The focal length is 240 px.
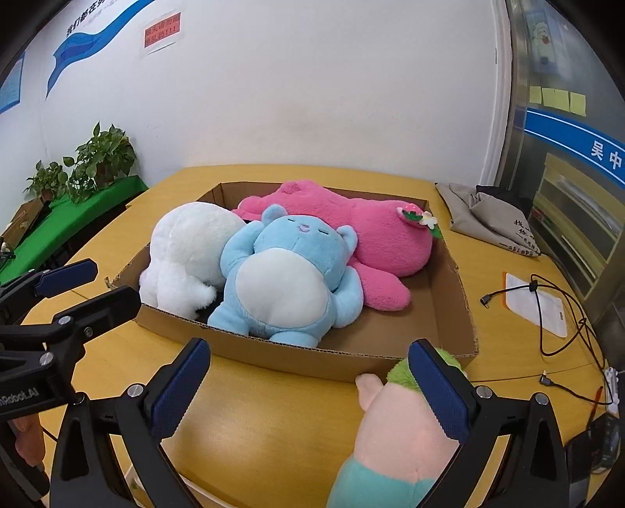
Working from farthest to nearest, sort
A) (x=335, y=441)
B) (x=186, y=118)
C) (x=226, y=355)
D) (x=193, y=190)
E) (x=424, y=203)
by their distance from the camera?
1. (x=186, y=118)
2. (x=193, y=190)
3. (x=424, y=203)
4. (x=226, y=355)
5. (x=335, y=441)

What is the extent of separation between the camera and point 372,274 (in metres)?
0.326

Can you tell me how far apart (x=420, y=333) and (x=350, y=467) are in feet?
0.699

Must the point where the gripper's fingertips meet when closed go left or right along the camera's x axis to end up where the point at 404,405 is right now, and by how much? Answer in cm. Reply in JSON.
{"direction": "right", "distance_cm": 6.6}

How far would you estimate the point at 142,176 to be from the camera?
100.3 centimetres

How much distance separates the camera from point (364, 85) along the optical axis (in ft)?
2.073

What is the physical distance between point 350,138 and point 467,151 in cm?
46.3

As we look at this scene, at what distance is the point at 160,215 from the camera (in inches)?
22.47

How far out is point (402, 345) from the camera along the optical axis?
10.86 inches

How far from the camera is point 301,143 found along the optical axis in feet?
2.688

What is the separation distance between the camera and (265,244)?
0.268m

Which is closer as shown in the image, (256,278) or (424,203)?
(256,278)

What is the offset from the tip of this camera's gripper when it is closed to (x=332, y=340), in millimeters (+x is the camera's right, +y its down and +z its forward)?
(27, 50, 156)

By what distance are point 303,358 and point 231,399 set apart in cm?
10.2

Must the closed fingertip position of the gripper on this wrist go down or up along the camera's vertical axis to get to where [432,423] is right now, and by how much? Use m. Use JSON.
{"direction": "down", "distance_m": 0.066}

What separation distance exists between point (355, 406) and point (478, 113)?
988mm

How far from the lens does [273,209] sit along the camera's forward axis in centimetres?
32.5

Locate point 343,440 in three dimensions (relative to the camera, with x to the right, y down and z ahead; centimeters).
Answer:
(3.4, 17.2, 19.6)

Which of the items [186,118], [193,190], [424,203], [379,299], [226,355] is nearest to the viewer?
[226,355]

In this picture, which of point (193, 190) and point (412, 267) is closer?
point (412, 267)

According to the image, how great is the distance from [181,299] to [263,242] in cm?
11.9

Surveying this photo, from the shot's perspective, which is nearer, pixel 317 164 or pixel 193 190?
pixel 193 190

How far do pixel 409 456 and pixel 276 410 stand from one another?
151mm

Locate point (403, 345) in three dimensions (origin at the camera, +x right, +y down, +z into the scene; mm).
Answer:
(118, 95, 276)

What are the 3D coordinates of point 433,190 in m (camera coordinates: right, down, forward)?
(0.431, -0.279, 0.729)

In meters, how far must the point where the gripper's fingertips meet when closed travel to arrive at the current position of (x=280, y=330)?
0.111

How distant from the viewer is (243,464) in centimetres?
17.2
